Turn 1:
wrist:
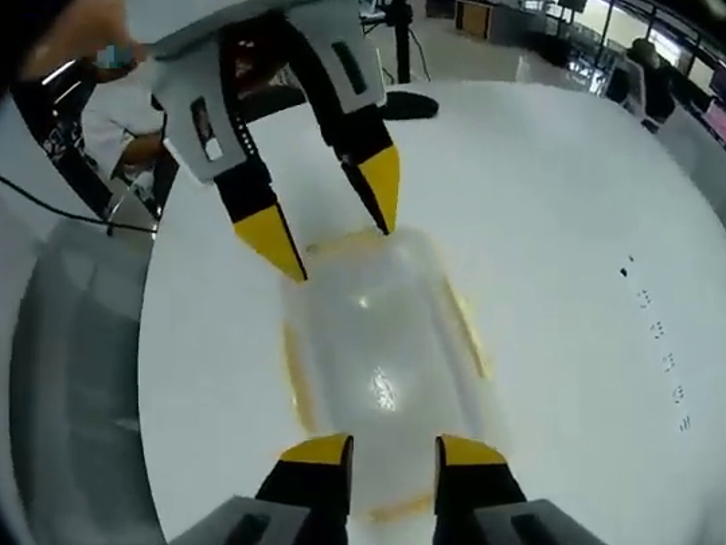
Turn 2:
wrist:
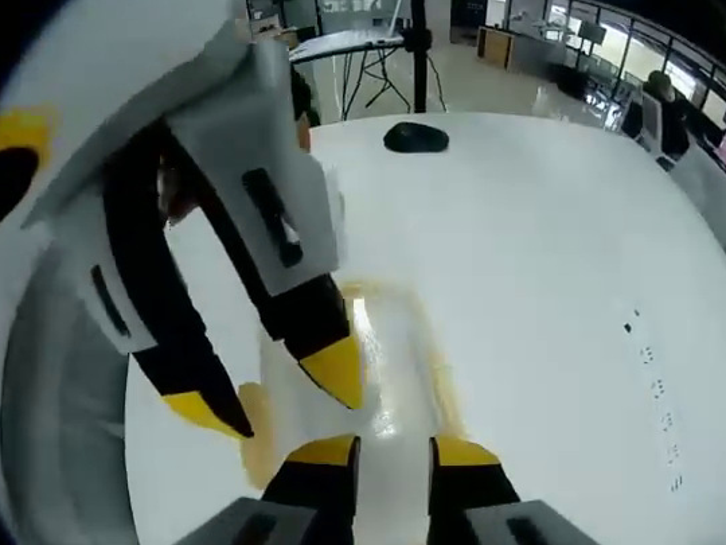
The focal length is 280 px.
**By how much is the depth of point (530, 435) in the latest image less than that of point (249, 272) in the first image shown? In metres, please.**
0.116 m

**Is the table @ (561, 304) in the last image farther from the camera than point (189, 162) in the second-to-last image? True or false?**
True

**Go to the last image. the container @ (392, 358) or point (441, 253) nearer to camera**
The container @ (392, 358)

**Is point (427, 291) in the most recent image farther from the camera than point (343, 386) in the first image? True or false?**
True

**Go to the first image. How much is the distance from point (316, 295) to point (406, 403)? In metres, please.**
Around 0.126 m

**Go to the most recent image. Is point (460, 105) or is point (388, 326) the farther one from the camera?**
Point (460, 105)

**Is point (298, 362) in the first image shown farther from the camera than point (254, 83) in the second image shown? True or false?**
True

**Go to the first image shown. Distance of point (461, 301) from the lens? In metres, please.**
Around 0.239 m

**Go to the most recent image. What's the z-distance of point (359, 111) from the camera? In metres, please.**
Around 1.683 m

